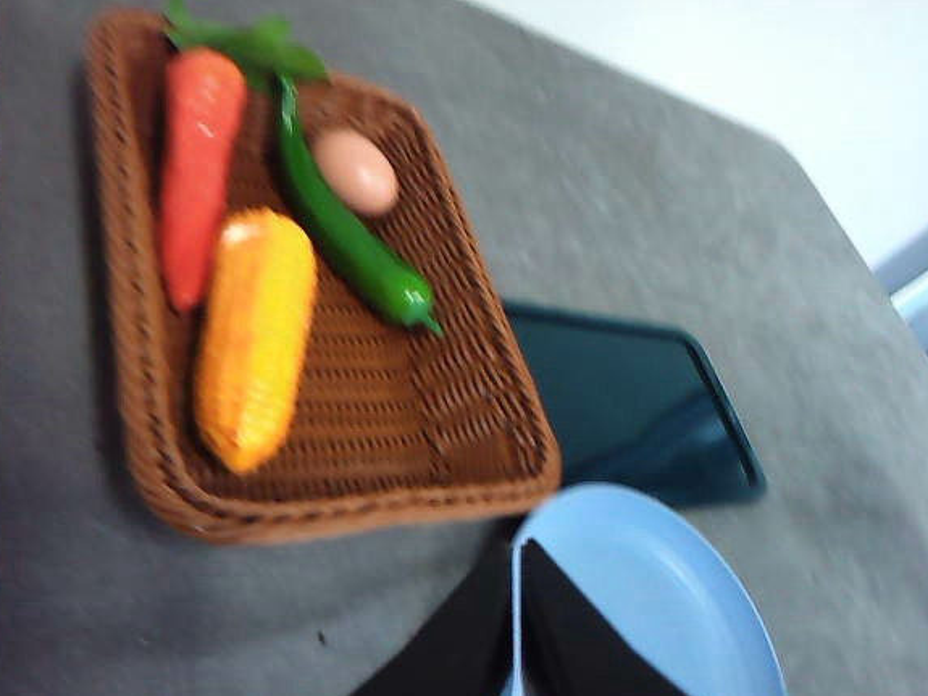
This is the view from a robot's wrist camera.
Operator: Relative to the TCP, is the carrot at (197,157) off to the right? (Y/N)
Robot: N
Operator: Tell me if the green pepper at (351,238) is further right than the fingers. (Y/N)
Robot: N
Operator: Is the gap between the fingertips and the light-blue plate at (681,607) smaller than 10 inches? (Y/N)
Robot: N
Operator: What planar nudge makes the fingers point straight at the tan egg-like ball at (359,170)?
Robot: 3.7 inches left; 1.5 inches up
Operator: Left/right offset of the brown wicker basket at (475,441) with respect to the end effector?
Robot: 0.9 inches left
Operator: Which direction, left or right, aligns the end effector with the corn at (255,338)?
Robot: left
